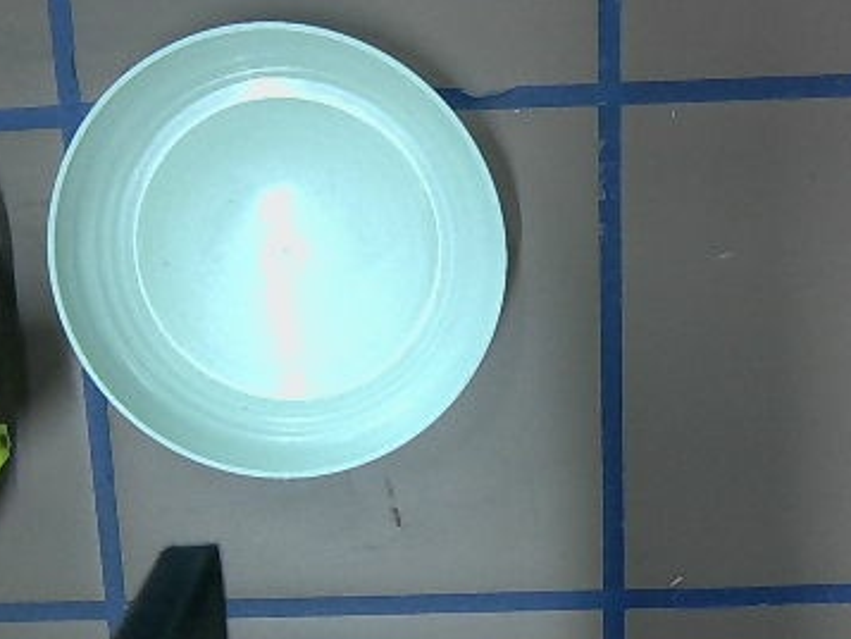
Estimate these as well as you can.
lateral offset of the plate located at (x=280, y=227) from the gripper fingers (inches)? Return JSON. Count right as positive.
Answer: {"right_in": -4.2}
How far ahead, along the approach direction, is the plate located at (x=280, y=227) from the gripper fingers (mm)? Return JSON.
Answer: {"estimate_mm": 340}
